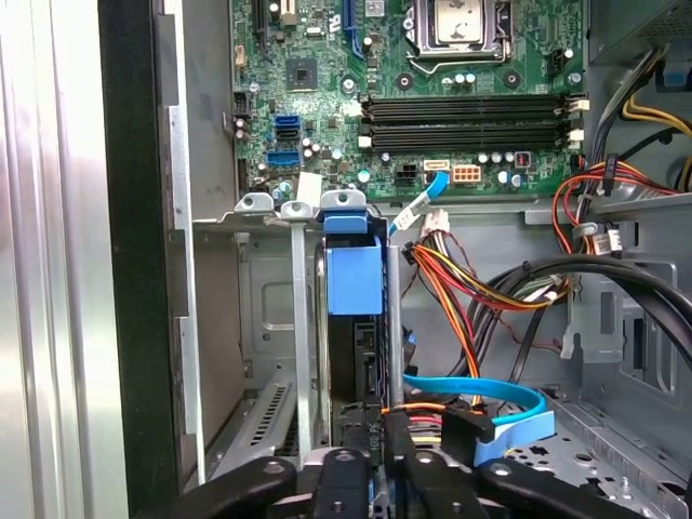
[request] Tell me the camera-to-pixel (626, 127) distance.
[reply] roughly 31.4cm
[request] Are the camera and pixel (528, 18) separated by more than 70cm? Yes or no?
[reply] no
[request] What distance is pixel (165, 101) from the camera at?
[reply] roughly 15.5cm
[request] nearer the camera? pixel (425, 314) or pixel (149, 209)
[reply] pixel (149, 209)
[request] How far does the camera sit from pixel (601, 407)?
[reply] roughly 29.5cm
